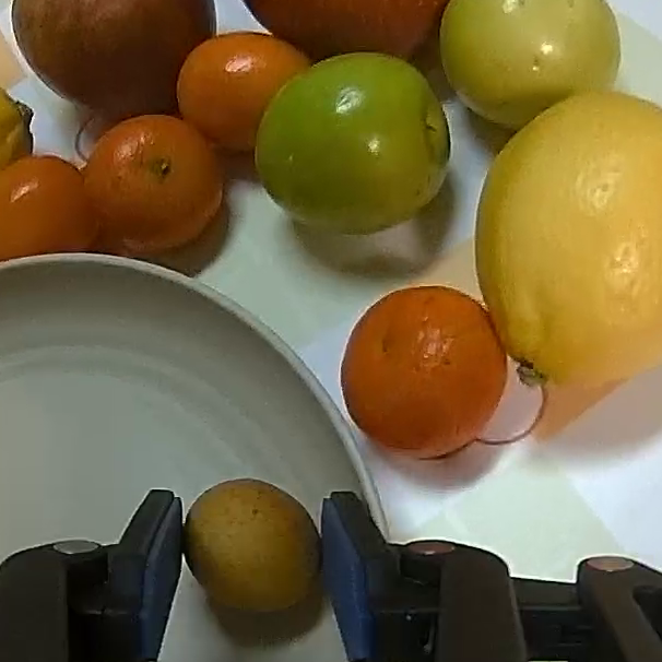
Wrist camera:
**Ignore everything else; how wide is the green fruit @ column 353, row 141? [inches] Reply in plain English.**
The green fruit @ column 353, row 141 measures 1.9 inches across.

